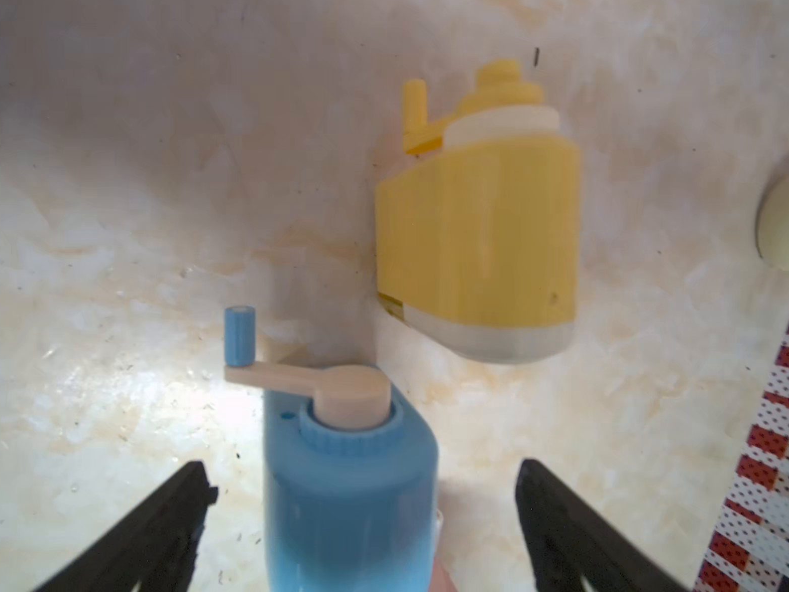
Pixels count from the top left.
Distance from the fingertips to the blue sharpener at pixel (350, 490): 0.3 inches.
